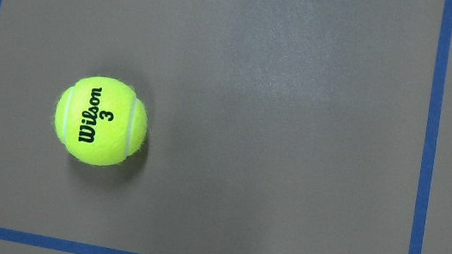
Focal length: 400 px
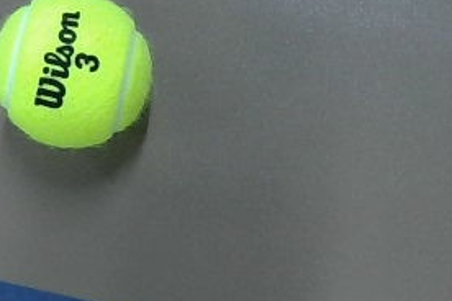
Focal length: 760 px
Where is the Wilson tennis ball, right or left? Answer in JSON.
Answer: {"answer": "left"}
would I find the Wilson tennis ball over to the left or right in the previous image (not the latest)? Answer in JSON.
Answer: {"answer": "left"}
